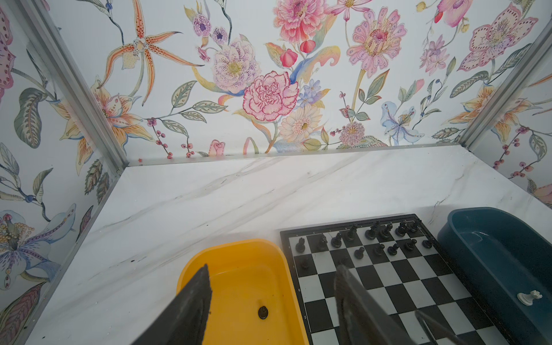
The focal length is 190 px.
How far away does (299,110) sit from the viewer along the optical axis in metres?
0.58

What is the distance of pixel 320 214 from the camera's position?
45.7cm

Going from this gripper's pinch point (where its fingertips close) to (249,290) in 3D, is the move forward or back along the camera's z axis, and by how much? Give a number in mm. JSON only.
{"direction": "forward", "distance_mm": 237}

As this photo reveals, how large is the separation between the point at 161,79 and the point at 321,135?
0.48 m

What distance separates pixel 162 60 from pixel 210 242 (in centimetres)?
39.8

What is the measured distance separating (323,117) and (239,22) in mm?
332

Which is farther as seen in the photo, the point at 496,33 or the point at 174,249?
the point at 496,33

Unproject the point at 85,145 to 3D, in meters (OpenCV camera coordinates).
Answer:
(-0.461, -0.052, 0.476)

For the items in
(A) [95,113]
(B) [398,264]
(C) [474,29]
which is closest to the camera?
(B) [398,264]

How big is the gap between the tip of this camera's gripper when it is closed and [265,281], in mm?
285

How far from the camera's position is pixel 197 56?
45.4 cm

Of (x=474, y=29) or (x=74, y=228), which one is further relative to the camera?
(x=474, y=29)

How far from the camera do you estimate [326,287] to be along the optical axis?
12.78 inches

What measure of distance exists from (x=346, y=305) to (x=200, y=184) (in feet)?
1.58

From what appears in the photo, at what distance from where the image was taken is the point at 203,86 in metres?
0.50

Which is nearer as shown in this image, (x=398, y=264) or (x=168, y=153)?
(x=398, y=264)

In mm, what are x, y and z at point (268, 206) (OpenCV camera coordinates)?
(-11, 88, 465)

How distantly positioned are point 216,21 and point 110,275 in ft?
1.67

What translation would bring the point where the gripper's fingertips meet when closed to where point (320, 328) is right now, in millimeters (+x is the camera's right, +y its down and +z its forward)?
(70, 171, 191)

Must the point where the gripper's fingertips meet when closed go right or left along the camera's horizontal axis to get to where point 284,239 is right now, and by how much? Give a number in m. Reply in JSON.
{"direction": "right", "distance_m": 0.023}

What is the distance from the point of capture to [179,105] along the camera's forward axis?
51.5cm

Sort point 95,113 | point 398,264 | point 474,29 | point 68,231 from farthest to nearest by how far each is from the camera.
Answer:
1. point 474,29
2. point 95,113
3. point 68,231
4. point 398,264

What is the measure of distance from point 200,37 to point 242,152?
31.0cm

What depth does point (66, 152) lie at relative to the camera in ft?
1.39

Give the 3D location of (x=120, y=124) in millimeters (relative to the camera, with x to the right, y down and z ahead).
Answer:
(-407, -108, 517)

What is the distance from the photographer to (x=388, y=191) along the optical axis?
522mm

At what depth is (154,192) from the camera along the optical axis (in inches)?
18.89
